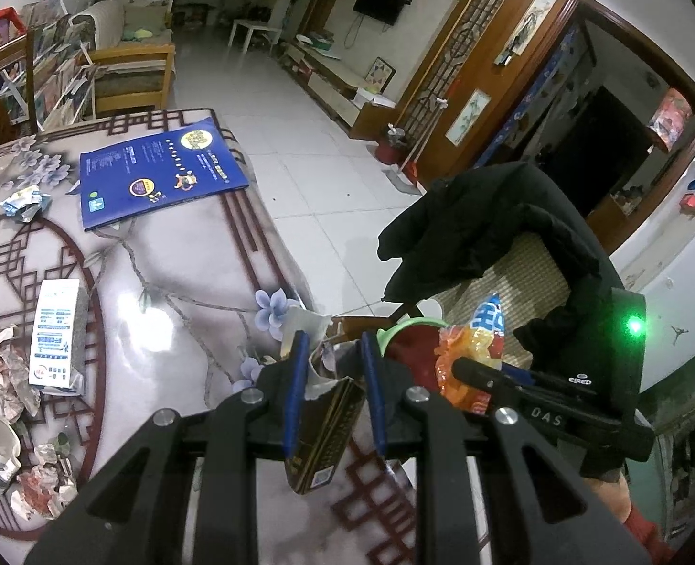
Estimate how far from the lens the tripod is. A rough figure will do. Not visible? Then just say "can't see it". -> can't see it
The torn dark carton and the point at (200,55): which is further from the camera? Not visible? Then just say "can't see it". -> the point at (200,55)
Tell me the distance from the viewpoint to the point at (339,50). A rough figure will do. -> 261 centimetres
